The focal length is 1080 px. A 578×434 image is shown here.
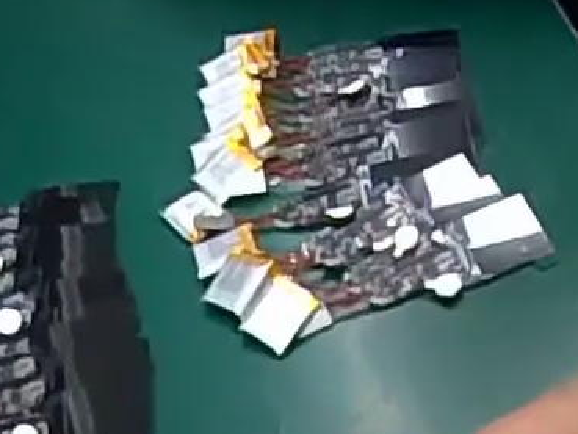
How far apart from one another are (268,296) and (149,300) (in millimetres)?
48

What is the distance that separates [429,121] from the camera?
0.439 m

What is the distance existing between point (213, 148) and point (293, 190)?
0.126ft

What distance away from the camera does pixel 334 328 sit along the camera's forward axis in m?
0.388

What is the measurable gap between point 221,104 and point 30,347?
0.133m

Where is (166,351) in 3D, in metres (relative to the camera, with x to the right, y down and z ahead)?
(-0.043, 0.049, 0.398)

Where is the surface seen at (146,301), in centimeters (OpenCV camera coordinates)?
(-5.1, 3.2, 41.1)

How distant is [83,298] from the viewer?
0.412 meters

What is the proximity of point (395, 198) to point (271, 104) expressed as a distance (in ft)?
0.292

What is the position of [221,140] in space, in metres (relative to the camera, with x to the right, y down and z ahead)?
(-0.026, -0.031, 0.448)

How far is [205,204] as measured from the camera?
44.0 cm

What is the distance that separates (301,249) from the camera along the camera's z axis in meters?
0.413

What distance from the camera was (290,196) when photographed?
0.433 meters

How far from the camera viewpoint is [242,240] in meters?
0.417

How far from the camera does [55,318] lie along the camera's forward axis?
408 millimetres

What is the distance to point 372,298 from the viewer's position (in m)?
0.393
